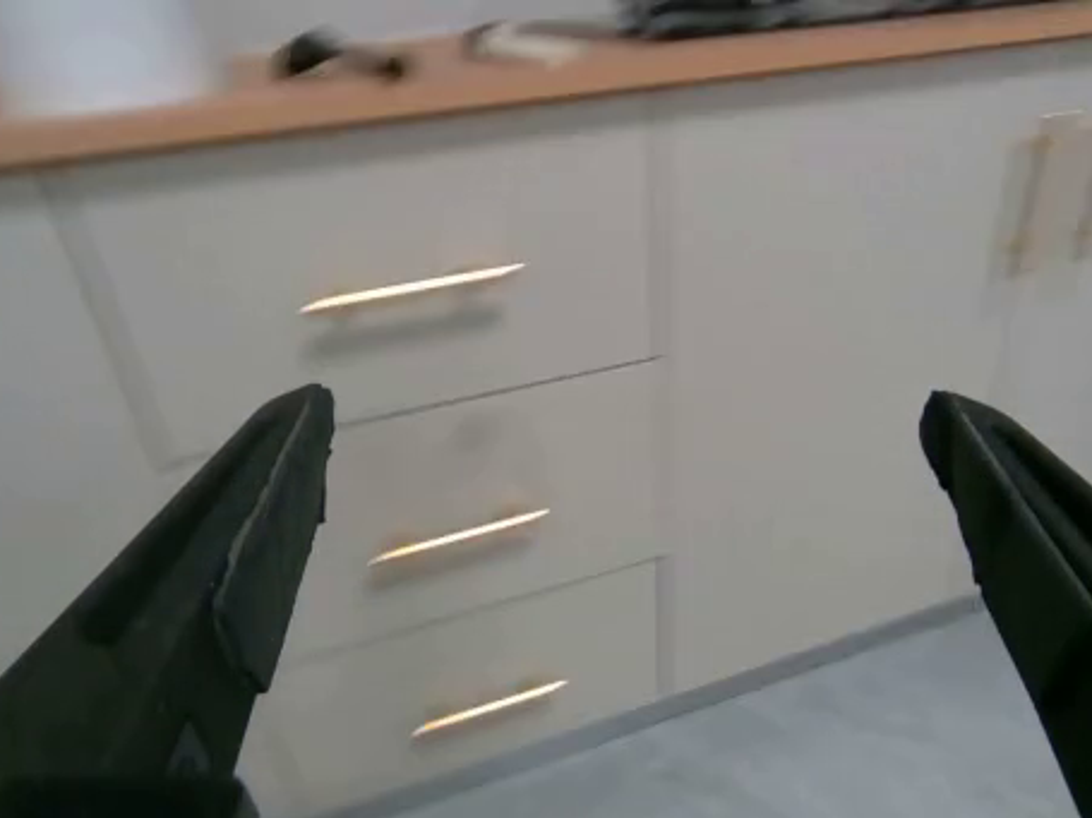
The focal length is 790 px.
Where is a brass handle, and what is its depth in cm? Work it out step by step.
Position in the image: (1054, 128)
Endpoints: (1011, 271), (1061, 113)
Apparent span = sqrt((1061 - 1011)^2 + (271 - 113)^2) = 166 px
True span: about 15.2 cm
Distance from the camera = focal length * true span / apparent span = 790 * 15.2 / 166 = 72.3 cm
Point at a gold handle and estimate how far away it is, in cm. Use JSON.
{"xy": [538, 694], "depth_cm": 86.5}
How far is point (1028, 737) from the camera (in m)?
0.914
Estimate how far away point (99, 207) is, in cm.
49.4
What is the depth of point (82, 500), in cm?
58.2
